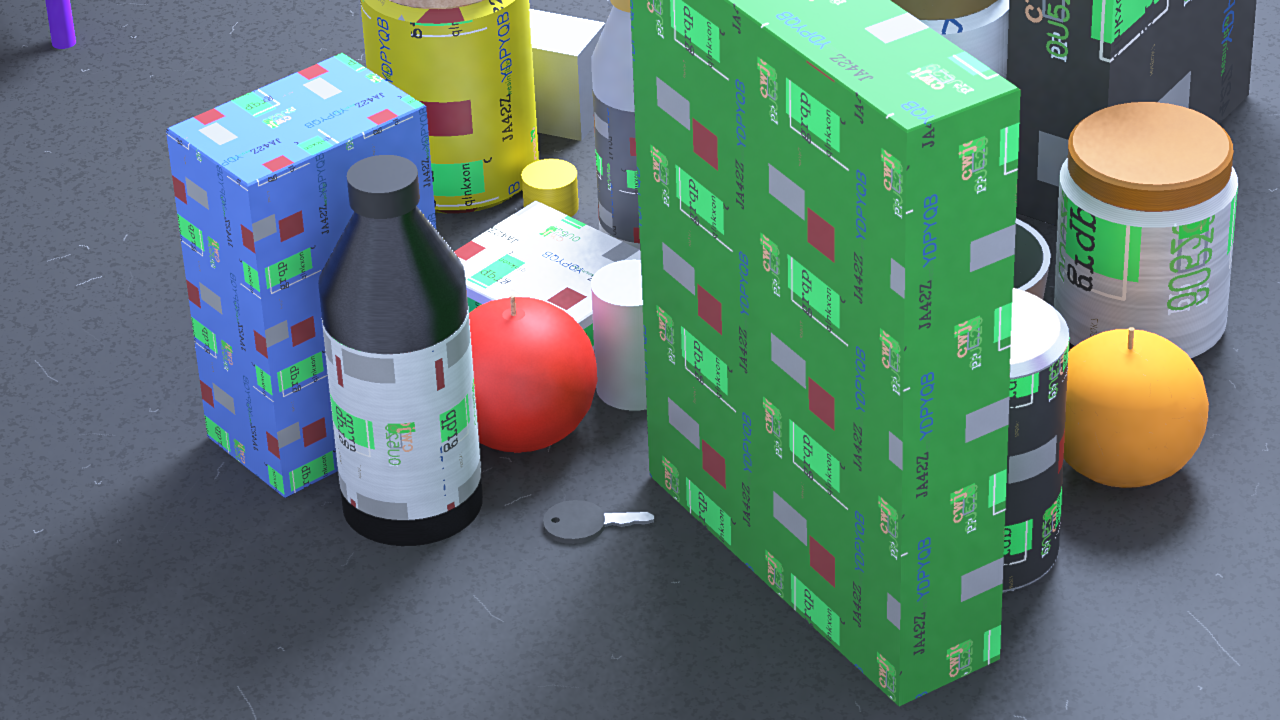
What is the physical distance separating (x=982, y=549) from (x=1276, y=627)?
0.478 feet

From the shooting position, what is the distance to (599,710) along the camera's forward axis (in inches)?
55.84

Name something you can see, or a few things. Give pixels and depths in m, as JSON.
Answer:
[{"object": "bottle", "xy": [399, 365], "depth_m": 1.454}, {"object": "key", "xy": [585, 521], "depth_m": 1.517}]

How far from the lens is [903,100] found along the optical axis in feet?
4.157

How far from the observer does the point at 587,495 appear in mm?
1537

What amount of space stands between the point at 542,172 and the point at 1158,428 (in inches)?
15.06

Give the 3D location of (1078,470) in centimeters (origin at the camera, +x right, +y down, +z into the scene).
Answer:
(19.5, 4.9, 151.6)

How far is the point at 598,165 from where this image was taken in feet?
5.474

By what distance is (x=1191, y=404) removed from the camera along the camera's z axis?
149.5 centimetres

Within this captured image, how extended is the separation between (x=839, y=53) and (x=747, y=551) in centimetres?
27.7

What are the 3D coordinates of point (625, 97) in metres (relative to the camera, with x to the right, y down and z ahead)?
(-0.007, -0.126, 1.628)

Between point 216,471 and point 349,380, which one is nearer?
point 349,380

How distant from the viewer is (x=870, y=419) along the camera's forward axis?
1.349 metres

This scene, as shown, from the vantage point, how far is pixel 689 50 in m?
1.373

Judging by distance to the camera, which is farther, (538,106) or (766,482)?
(538,106)

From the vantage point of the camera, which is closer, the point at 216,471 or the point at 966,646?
the point at 966,646

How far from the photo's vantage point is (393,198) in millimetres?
1425

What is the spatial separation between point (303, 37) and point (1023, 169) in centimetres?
42.8
